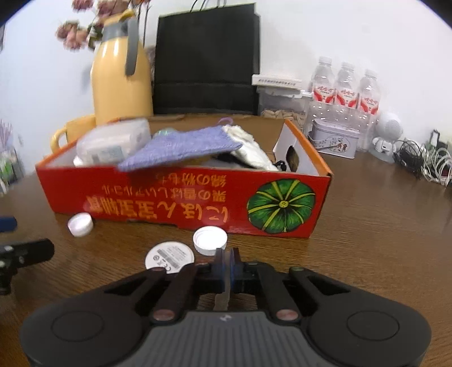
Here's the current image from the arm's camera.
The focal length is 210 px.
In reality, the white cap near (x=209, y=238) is 29 millimetres wide.
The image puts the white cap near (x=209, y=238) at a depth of 182 millimetres.
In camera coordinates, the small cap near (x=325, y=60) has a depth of 382 millimetres.
